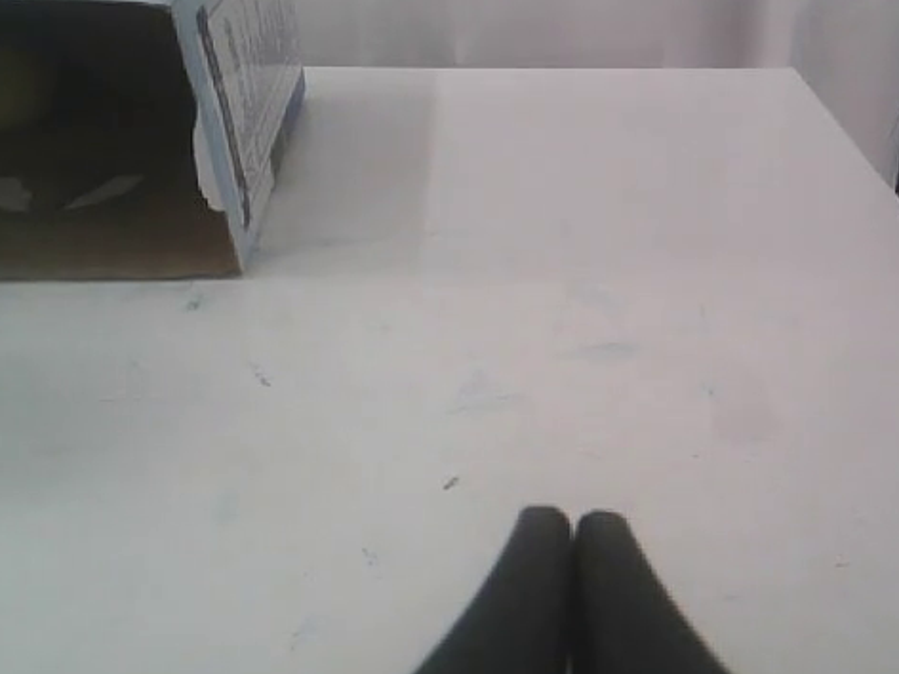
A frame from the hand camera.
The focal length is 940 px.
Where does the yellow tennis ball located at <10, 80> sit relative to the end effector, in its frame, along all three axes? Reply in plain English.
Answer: 243 mm left, 29 mm up and 331 mm forward to reach the yellow tennis ball located at <10, 80>.
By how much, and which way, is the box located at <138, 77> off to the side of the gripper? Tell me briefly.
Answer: Roughly 185 mm left.
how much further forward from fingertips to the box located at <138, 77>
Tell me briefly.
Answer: 325 mm from the fingertips.
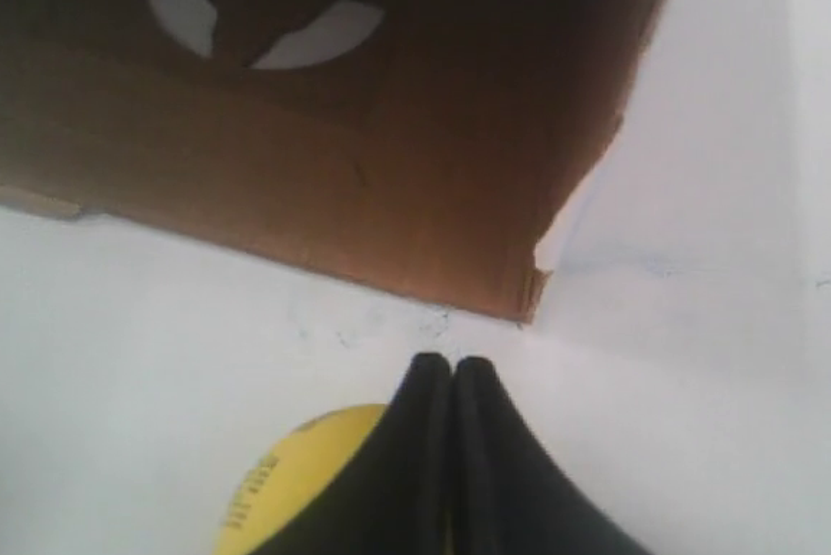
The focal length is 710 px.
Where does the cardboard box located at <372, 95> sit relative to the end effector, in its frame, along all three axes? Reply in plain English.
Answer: 23 mm left, 31 mm up and 125 mm forward to reach the cardboard box located at <372, 95>.
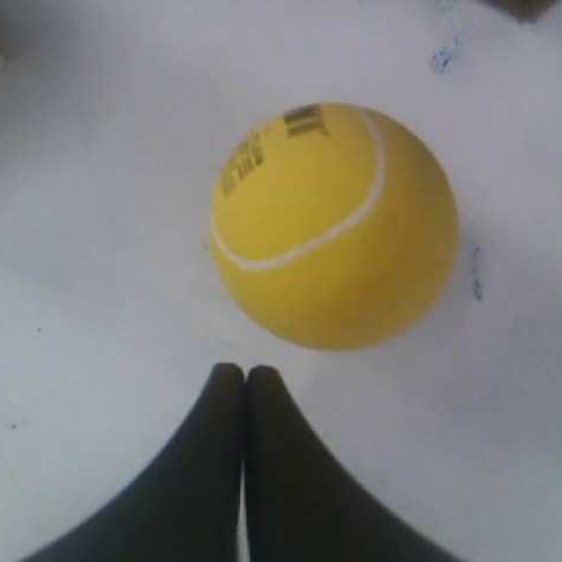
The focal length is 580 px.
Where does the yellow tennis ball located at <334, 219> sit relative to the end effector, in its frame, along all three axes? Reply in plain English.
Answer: 17 mm right, 41 mm up and 0 mm back to reach the yellow tennis ball located at <334, 219>.
